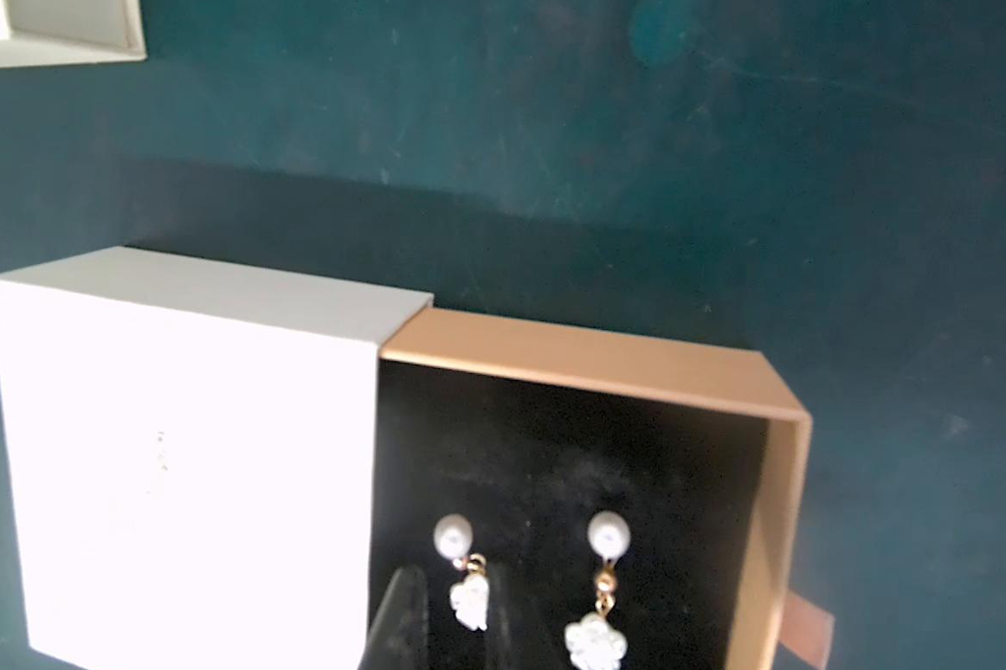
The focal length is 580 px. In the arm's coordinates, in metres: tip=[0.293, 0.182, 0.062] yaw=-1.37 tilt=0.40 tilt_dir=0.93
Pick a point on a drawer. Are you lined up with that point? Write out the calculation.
Drawer: pixel (586, 355)
Where the gripper would land: (483, 492)
Offset right in the image: about 0.021 m
Offset up in the image: about 0.032 m
Image right, in the arm's axes = (cos(yaw), sin(yaw)) = (cos(-1.37), sin(-1.37)) = (0.199, -0.980)
Image up, in the arm's axes = (-sin(yaw), cos(yaw)) = (0.980, 0.199)
Move = offset right * image right + offset up * image up = 0.021 * (0.199, -0.980) + 0.032 * (0.980, 0.199) = (0.036, -0.014) m
Target = tip + move = (0.293, 0.182) + (0.036, -0.014) = (0.329, 0.168) m
Length of the move = sqrt(0.036^2 + (-0.014)^2) = 0.039 m
Lined up (within 0.02 m)? 0.039 >= 0.02, so no
